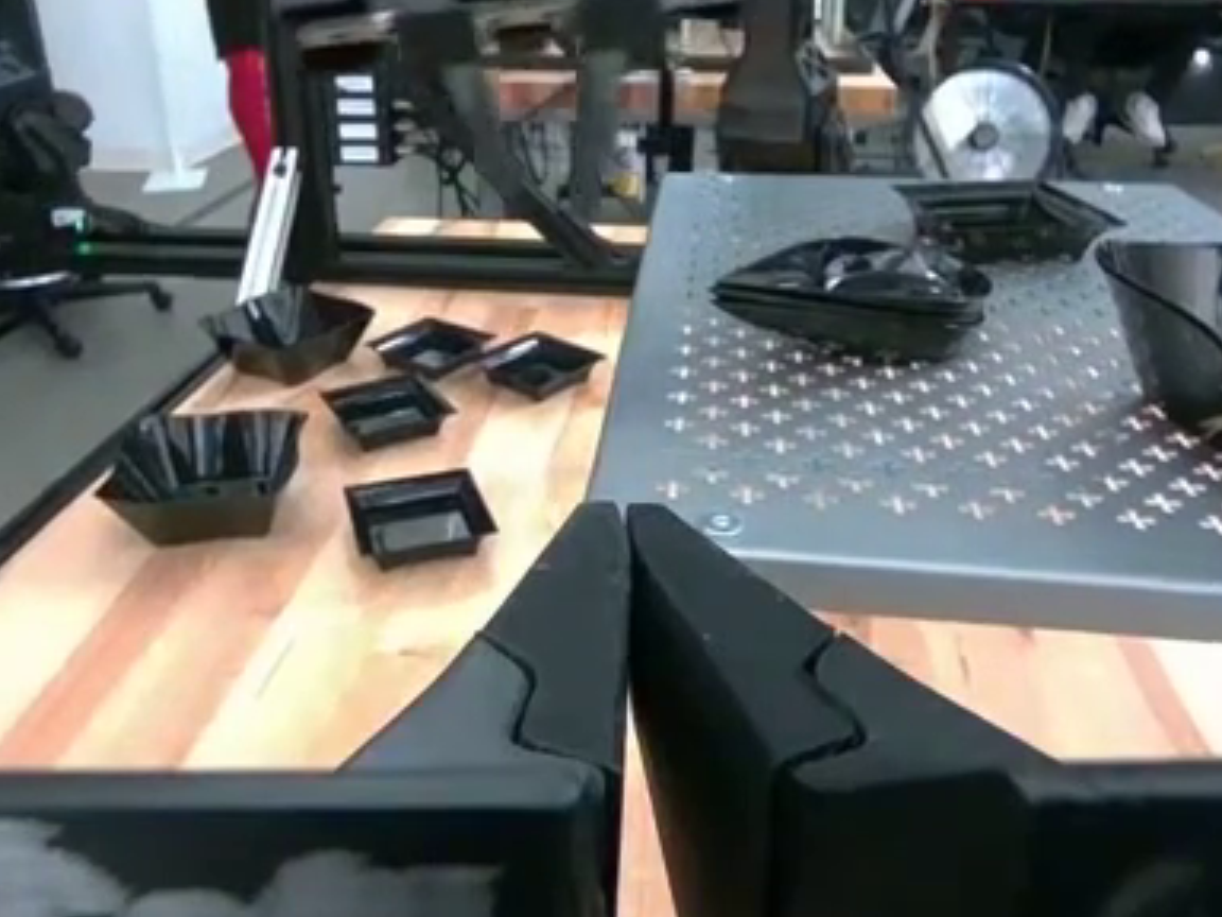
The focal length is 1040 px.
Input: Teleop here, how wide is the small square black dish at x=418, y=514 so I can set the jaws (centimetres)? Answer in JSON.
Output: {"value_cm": 6.1}
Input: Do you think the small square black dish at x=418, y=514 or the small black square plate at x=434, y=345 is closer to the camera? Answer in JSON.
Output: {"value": "small square black dish"}
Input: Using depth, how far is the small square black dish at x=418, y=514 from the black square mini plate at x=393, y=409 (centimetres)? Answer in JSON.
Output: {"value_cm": 11.7}
